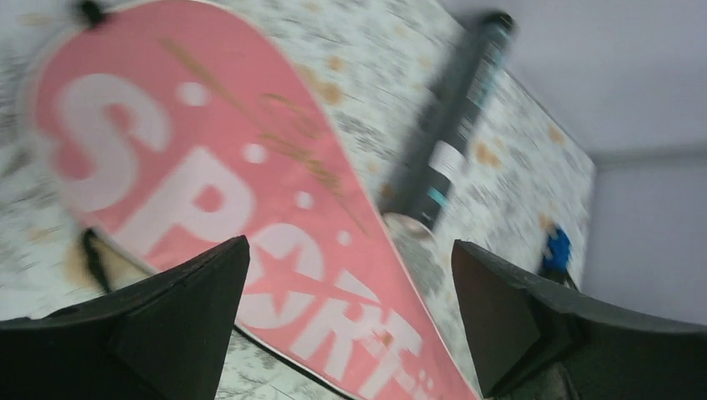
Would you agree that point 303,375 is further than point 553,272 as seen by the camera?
No

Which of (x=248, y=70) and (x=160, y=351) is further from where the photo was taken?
(x=248, y=70)

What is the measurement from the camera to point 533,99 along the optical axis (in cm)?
74.6

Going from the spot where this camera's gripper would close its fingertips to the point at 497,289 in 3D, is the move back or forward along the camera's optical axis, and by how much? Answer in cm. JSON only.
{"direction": "back", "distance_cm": 4.7}

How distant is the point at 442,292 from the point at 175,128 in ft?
1.43

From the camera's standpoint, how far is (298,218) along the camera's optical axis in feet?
1.17

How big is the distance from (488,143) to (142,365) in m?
0.65

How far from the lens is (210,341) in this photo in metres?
0.11

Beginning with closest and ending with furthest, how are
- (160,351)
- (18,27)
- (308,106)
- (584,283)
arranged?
(160,351), (18,27), (308,106), (584,283)

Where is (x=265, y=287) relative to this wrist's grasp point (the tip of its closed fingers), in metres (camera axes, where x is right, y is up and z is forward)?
(-0.081, -0.059, 0.184)

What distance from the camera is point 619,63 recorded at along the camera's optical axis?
62.0 cm

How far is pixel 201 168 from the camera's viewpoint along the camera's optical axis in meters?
0.30

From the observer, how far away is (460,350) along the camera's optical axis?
58.5cm

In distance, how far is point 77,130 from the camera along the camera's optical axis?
0.871 feet

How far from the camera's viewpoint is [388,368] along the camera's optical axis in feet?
1.41

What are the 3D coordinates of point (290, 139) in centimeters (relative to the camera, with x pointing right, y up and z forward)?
(-6.5, 6.5, 36.1)

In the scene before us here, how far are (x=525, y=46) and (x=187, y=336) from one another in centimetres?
71.4

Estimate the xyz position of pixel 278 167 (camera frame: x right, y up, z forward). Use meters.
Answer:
(-0.075, 0.036, 0.348)

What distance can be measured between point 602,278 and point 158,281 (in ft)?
3.43

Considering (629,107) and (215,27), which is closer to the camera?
(215,27)

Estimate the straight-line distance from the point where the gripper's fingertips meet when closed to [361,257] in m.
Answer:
0.26

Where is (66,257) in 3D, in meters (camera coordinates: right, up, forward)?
(-0.226, -0.042, 0.277)

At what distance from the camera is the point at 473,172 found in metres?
0.61

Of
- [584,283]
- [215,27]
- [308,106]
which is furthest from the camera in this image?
[584,283]

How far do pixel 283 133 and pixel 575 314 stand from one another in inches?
12.58

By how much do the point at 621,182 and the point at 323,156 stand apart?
2.922 feet

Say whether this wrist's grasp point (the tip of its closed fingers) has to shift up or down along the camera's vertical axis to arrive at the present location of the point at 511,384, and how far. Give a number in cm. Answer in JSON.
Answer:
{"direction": "down", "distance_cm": 2.9}
